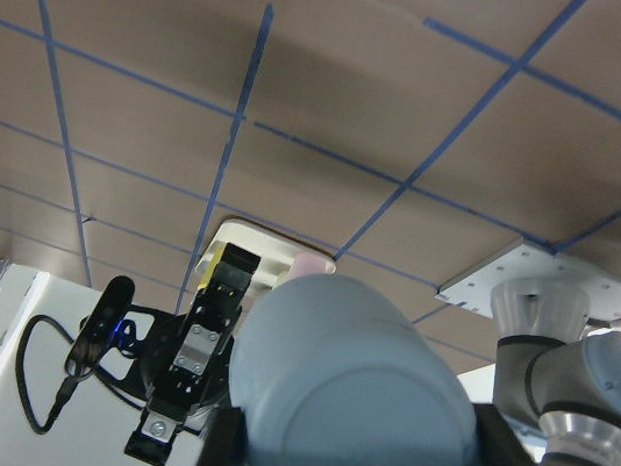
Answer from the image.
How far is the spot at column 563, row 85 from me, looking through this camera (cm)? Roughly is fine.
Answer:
About 52 cm.
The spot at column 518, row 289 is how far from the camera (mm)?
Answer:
About 841 mm.
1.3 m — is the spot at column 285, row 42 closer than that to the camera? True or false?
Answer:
True.
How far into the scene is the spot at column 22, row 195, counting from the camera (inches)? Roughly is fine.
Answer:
About 40 in.
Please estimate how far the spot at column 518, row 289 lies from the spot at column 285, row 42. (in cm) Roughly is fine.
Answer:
About 53 cm.
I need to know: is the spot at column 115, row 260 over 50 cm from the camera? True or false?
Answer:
True.
